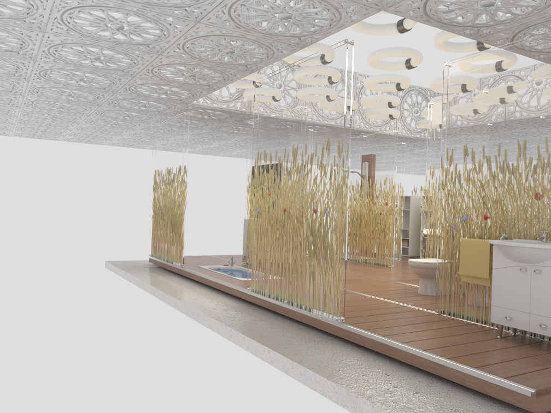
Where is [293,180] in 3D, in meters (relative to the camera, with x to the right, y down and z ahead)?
(0.19, -0.28, 5.14)

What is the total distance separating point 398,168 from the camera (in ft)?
35.3

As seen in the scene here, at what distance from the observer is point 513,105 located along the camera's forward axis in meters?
4.35

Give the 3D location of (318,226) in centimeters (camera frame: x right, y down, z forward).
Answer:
(42, 20, 472)

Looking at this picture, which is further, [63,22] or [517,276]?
[63,22]

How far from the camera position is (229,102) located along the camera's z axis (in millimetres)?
8839

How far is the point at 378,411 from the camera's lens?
9.71 feet

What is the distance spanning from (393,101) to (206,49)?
13.8ft

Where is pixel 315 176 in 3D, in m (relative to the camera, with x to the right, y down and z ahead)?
(0.40, -0.30, 4.79)

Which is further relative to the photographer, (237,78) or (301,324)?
(237,78)

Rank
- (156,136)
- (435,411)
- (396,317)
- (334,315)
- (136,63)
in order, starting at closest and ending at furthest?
(435,411) < (334,315) < (396,317) < (136,63) < (156,136)

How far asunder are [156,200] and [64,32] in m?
4.61

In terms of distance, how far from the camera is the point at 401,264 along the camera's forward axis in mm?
9824

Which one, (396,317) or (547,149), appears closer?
(547,149)

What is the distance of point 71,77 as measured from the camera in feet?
22.8

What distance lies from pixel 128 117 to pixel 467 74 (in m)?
7.08

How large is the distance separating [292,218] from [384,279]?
294cm

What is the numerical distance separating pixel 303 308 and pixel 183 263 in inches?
148

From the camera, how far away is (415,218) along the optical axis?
1167 centimetres

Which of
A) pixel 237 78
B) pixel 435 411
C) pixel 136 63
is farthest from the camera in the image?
pixel 237 78

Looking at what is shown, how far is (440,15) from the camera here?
429 centimetres

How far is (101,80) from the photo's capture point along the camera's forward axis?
697 cm

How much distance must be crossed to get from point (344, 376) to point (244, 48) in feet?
11.9
